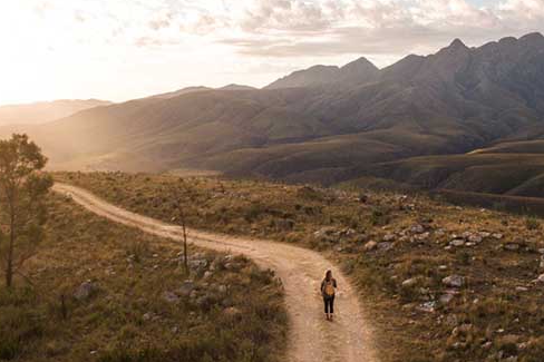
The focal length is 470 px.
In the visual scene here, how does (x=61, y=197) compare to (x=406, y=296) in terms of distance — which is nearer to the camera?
(x=406, y=296)

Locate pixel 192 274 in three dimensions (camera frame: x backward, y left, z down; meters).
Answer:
(-28.39, 4.53, 5.53)

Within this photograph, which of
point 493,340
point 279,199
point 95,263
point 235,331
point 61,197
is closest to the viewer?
point 493,340

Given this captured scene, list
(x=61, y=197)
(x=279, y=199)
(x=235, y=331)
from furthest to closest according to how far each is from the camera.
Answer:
(x=61, y=197) > (x=279, y=199) > (x=235, y=331)

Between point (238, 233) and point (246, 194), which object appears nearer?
point (238, 233)

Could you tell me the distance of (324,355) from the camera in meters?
18.6

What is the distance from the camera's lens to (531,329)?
17688 millimetres

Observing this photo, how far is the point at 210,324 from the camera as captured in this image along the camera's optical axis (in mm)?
21656

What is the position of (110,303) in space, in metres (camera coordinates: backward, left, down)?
(-25.43, 8.16, 6.33)

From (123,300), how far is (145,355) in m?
6.77

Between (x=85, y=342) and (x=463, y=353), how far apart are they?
15936 millimetres

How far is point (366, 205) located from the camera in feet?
134

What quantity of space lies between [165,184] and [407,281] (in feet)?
128

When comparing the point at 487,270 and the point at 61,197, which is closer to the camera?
the point at 487,270

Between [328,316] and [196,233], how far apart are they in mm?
18228

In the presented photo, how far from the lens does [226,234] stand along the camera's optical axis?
37.0 meters

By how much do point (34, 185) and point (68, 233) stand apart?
36.6ft

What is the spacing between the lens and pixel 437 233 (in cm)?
3009

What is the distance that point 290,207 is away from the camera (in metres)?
41.4

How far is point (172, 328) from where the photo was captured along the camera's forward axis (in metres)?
22.0

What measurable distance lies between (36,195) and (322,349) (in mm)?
21212

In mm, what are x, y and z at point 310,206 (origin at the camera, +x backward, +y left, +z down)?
(-41399, -3591, 2326)

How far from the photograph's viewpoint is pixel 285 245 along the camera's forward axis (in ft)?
108
